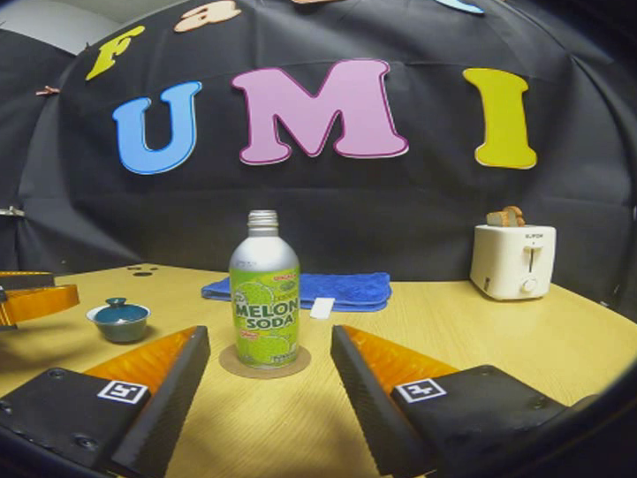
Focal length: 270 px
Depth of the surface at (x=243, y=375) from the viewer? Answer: 8.8 inches.
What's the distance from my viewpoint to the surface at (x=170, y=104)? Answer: 20.9 inches.
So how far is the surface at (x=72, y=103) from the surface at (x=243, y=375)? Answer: 37.4 inches.
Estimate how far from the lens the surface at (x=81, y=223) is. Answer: 23.1 inches.
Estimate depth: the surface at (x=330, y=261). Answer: 23.4 inches.
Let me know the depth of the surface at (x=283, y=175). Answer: 21.9 inches.
